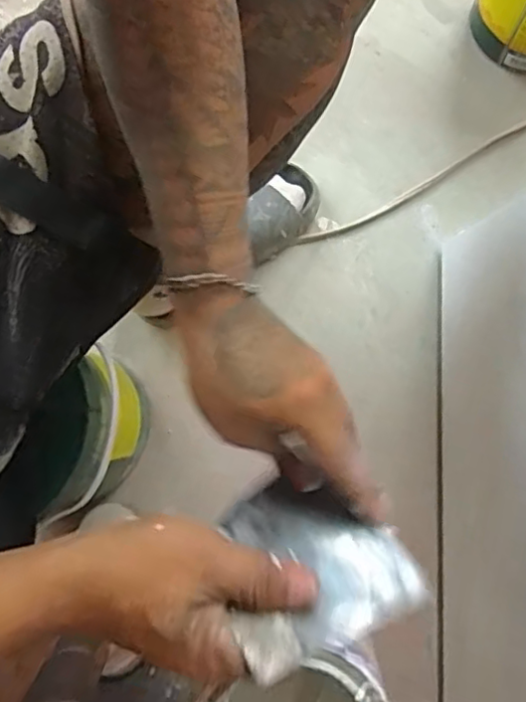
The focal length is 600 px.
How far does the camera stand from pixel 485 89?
0.76 metres

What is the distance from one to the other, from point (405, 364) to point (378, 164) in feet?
0.88

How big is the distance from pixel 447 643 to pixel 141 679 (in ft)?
0.98

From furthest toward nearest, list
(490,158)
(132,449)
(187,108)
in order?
(490,158) → (132,449) → (187,108)

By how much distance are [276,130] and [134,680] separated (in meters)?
0.52

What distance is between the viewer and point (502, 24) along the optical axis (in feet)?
2.21

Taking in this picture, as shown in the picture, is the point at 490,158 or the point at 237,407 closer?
the point at 237,407

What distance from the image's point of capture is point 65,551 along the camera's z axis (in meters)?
0.34

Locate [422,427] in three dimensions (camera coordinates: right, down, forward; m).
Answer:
(0.193, 0.084, 0.728)

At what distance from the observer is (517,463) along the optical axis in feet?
1.81

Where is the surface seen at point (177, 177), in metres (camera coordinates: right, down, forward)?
(-0.047, -0.098, 0.327)

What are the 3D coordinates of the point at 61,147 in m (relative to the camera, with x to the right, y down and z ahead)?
(-0.128, -0.132, 0.383)

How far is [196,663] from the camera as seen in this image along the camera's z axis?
32.8cm

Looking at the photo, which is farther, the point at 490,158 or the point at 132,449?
the point at 490,158

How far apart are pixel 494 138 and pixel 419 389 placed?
35.5 centimetres

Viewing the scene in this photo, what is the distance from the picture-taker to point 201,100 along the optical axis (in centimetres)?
31.0

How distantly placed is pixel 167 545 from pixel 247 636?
2.35 inches

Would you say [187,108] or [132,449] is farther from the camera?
[132,449]

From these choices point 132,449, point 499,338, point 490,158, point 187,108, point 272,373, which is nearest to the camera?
point 187,108

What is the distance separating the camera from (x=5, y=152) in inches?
14.70

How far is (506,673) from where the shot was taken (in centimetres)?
58.4

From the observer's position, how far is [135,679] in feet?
2.10

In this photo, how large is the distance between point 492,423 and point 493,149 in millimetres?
382
